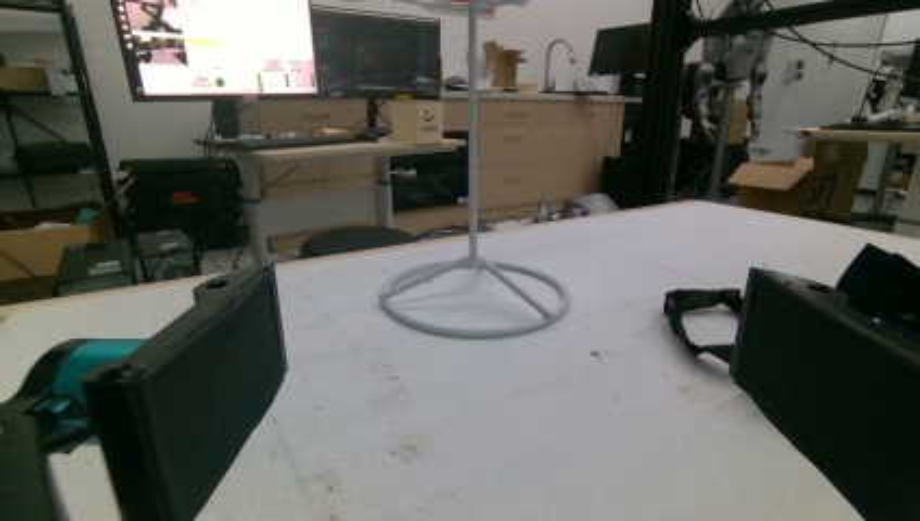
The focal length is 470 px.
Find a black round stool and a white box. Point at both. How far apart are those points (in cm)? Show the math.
Black round stool: pixel (346, 239), depth ≈ 128.3 cm
White box: pixel (417, 116), depth ≈ 160.7 cm
Difference in the image plane ≈ 46.6 cm
Depth difference = 160.7 − 128.3 = 32.4 cm
Distance = √(difference in the image plane² + depth difference²) = √(46.6² + 32.4²) = 56.8 cm
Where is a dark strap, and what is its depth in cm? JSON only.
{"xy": [684, 300], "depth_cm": 31.7}
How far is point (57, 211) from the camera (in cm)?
216.0
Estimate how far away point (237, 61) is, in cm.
151.8
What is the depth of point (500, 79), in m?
3.19
